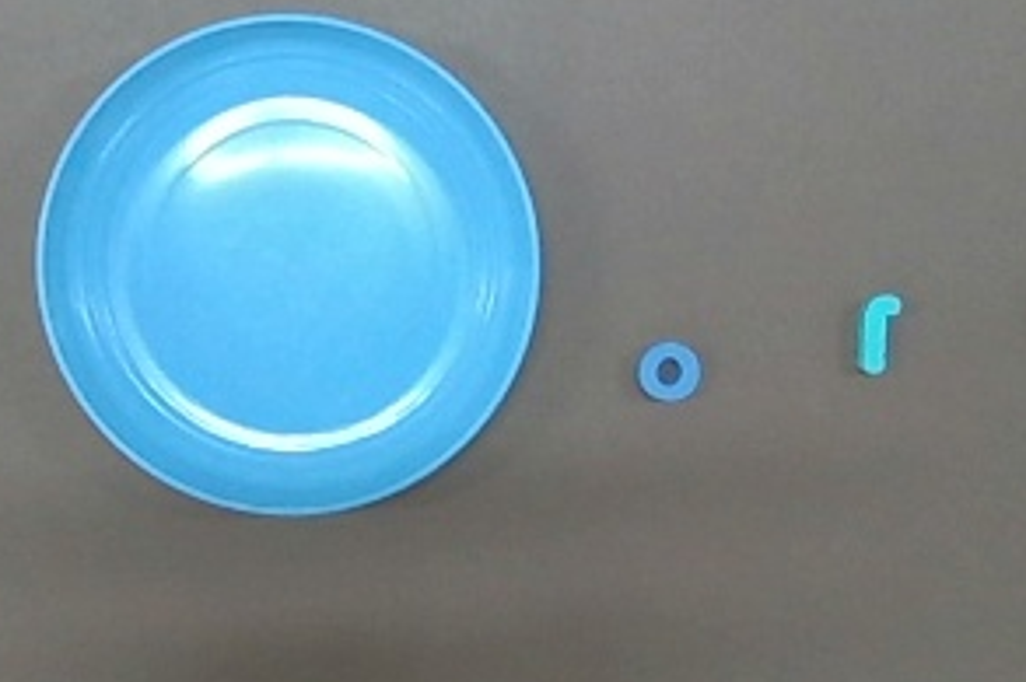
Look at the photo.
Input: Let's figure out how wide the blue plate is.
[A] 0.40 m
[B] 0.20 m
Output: [B]
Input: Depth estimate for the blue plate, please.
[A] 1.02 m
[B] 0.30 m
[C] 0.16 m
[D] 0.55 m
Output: [D]
